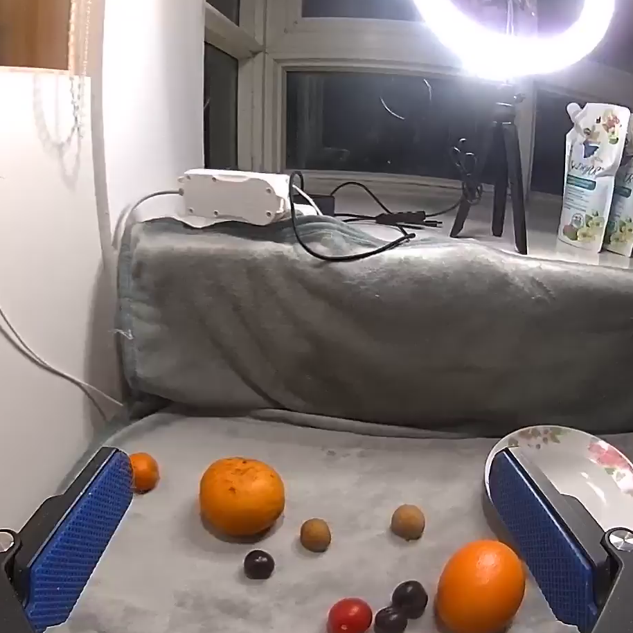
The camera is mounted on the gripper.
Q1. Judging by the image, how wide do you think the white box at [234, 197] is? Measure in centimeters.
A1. 5.4 cm

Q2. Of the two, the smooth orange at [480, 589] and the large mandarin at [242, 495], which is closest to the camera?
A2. the smooth orange

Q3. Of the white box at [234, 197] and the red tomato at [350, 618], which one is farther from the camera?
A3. the white box

